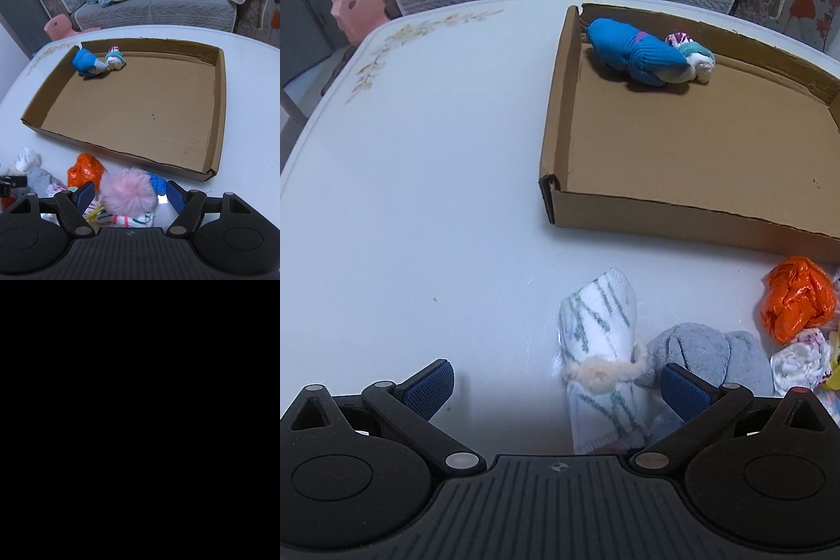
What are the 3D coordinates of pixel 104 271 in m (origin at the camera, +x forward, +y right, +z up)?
(0.033, -0.010, -0.038)

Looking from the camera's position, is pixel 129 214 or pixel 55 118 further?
pixel 55 118

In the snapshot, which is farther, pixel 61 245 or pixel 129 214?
pixel 129 214

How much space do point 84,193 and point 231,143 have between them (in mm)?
179

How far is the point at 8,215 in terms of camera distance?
0.153 ft

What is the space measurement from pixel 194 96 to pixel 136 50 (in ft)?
0.464

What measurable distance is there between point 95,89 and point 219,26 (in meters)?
0.892

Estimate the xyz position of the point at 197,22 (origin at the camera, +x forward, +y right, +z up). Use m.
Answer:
(0.663, 0.334, 0.673)

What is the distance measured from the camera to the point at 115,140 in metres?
0.205

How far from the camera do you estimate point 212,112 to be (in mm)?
194

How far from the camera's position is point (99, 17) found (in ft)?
2.222

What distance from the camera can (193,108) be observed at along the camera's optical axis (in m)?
0.202

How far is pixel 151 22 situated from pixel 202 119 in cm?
81.3

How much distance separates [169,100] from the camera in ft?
0.699

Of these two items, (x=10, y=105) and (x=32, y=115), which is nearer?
(x=32, y=115)

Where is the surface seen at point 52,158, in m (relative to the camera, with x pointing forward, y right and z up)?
(0.209, -0.133, -0.027)

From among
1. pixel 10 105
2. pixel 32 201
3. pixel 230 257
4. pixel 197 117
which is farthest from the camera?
pixel 10 105

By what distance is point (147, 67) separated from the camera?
0.246 m

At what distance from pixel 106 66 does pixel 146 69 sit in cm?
6.9

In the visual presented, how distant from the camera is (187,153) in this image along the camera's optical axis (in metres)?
0.181

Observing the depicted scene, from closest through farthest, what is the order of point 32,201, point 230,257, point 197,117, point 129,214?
point 230,257 → point 32,201 → point 129,214 → point 197,117

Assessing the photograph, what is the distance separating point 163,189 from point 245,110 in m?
0.167

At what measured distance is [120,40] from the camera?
9.72 inches
